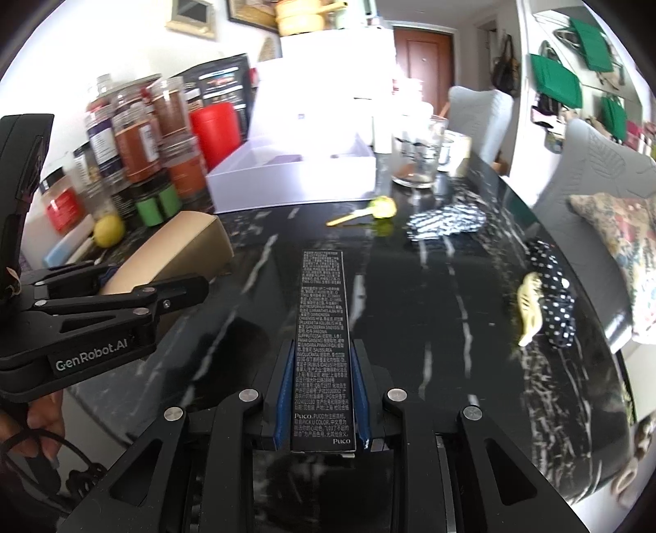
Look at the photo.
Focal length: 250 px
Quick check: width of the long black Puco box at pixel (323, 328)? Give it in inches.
Best guess: 1.0 in.
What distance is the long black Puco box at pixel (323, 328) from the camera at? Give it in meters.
About 0.119 m.
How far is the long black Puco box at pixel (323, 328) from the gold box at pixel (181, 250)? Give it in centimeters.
Roughly 9.5 cm.
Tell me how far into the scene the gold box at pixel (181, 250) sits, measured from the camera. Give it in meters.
Roughly 0.133 m from the viewpoint.
